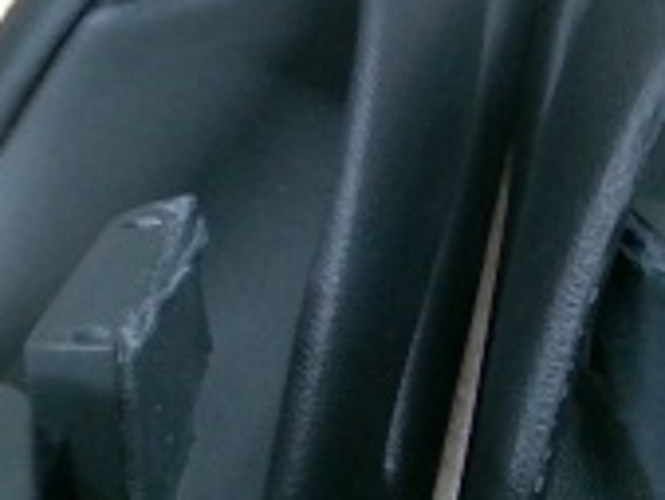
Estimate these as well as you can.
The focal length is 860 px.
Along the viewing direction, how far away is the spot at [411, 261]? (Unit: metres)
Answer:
About 0.094 metres.
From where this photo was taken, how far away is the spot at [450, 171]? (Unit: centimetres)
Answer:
I'd say 10.3 centimetres.
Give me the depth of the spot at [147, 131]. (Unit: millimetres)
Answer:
Close to 169 millimetres.
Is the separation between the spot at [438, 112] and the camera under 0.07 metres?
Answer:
Nope.
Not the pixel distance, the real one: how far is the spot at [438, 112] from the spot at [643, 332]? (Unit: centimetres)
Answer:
They're about 3.4 centimetres apart.
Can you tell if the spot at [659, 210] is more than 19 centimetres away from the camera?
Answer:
Nope.
